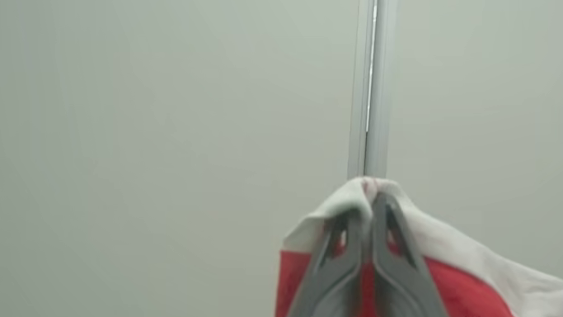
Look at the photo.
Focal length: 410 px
(1) What distance is pixel (481, 114) from the camera at? Tell me briefly.
Solution: Maybe 69.9cm.
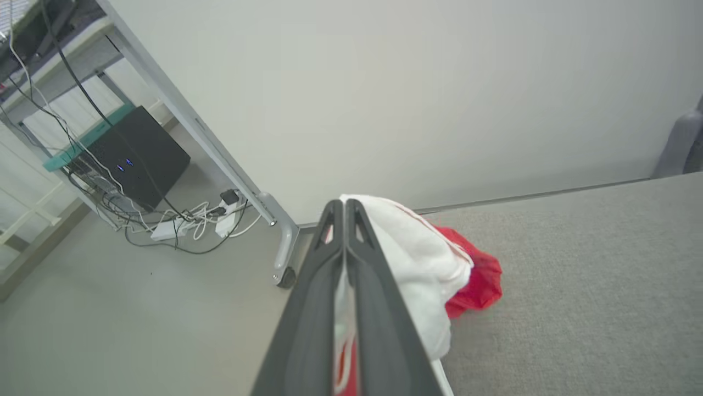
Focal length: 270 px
(2) What distance is pixel (160, 160) from the camera at? Tell me briefly.
Solution: Maybe 145.5cm.
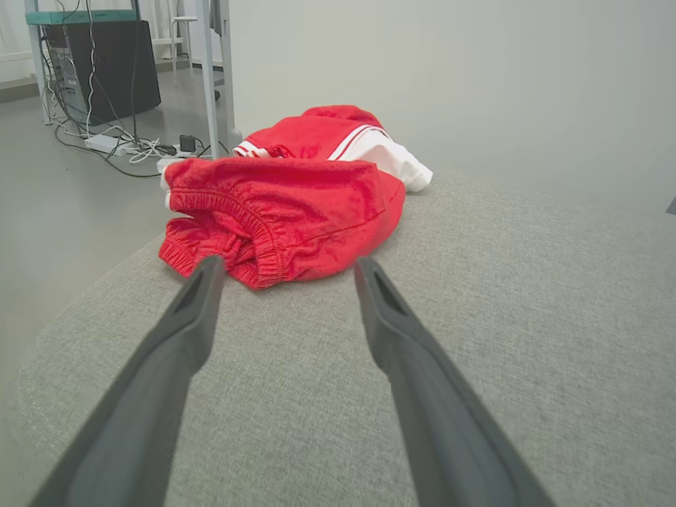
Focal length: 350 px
(3) What distance is pixel (101, 58) from the camera at? Tell me briefly.
Solution: Maybe 135.7cm.
